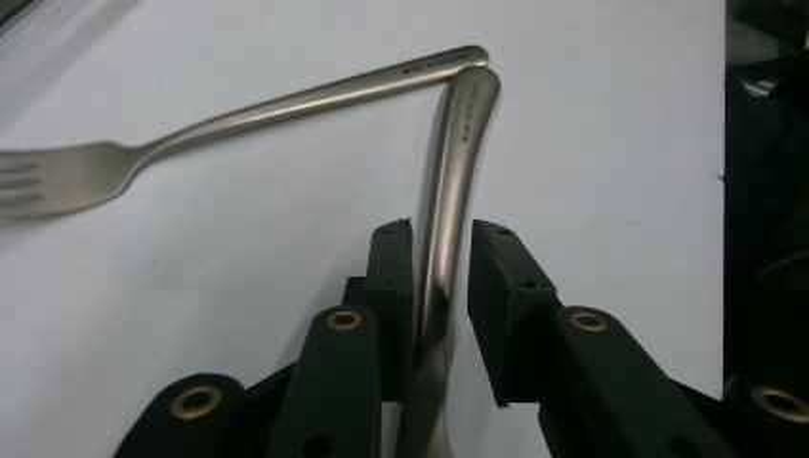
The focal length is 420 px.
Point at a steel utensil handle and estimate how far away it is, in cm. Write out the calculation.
Position in the image: (414, 73)
Opposite edges: (147, 149), (487, 53)
Apparent size = √((487 - 147)² + (149 - 53)²) = 353 px
True size ≈ 12.6 cm
Depth = focal length · true size / apparent size = 420 · 12.6 / 353 = 15.0 cm
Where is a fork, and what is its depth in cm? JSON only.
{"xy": [60, 180], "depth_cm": 12.3}
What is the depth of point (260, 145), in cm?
13.9
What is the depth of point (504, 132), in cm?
15.1
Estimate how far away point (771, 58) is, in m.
1.272
